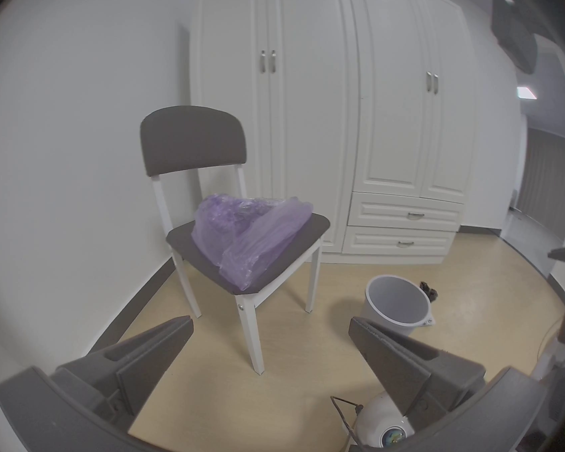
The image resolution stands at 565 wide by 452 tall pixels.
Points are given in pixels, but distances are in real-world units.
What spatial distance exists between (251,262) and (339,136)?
0.724 meters

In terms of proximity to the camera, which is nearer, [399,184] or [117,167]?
[117,167]

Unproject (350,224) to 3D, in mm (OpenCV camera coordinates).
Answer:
(366, -9, 903)

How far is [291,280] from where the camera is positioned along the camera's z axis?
90.0cm

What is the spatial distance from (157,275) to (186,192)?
0.569m

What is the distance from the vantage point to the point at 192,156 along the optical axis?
1.561ft

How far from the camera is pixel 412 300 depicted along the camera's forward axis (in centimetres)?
51.3

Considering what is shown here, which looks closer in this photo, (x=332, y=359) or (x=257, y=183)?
(x=332, y=359)

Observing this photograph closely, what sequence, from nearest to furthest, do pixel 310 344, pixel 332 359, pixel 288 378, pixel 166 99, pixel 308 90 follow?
pixel 288 378
pixel 332 359
pixel 310 344
pixel 308 90
pixel 166 99

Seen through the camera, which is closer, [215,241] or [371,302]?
[215,241]

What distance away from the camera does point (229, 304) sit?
733mm

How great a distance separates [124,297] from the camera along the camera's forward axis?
1.807ft

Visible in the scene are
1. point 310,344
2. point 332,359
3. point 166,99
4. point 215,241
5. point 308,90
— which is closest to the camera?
point 215,241

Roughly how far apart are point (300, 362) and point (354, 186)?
79.0 cm

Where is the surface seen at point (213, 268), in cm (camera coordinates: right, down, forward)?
(-12.3, 7.6, 28.9)

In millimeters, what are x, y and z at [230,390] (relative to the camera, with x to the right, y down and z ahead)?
(-155, 521, 393)

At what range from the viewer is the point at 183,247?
1.220ft

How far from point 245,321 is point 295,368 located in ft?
1.137

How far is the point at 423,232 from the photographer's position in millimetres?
875

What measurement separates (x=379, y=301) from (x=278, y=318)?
423 millimetres

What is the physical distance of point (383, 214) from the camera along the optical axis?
2.817 ft

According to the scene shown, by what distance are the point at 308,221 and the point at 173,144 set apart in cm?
45.2

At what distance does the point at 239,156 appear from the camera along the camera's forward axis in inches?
25.11
